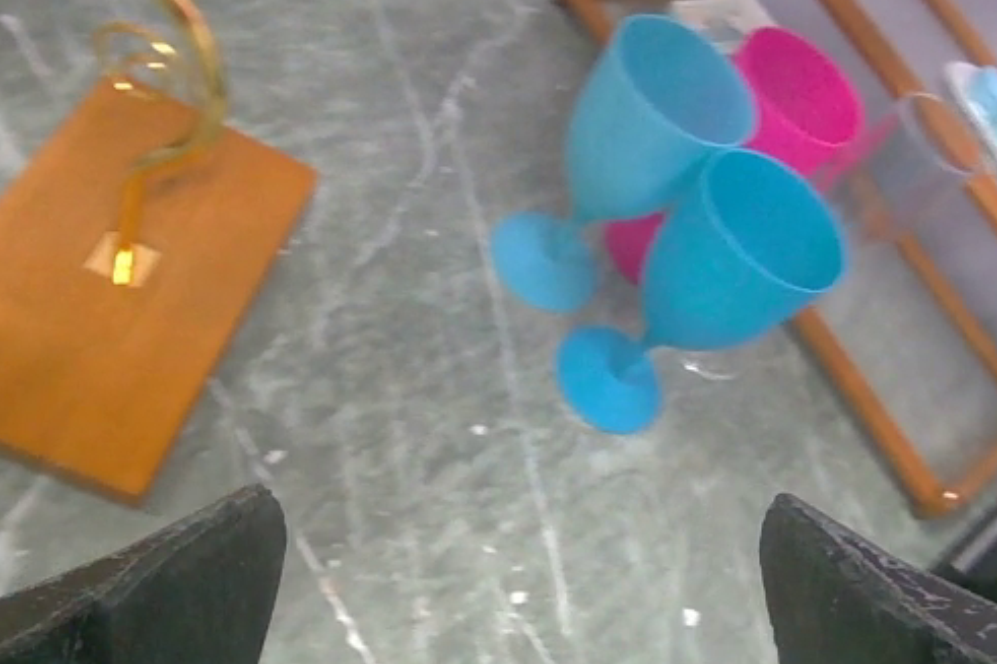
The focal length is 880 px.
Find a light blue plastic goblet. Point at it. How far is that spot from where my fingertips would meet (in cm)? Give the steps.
Where the fingertips would meet: at (518, 498), depth ≈ 14.9 cm
Light blue plastic goblet: at (648, 157), depth ≈ 43.0 cm
Ahead = object depth - fingertip depth = 43.0 - 14.9 = 28.1 cm
Right of the fingertips ≈ 5.3 cm
Down from the fingertips ≈ -13.4 cm
Distance = √(ahead² + right² + down²) = √(28.1² + 5.3² + (-13.4)²) = 31.6 cm
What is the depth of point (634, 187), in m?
0.451
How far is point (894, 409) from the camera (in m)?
0.658
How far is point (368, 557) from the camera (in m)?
0.428
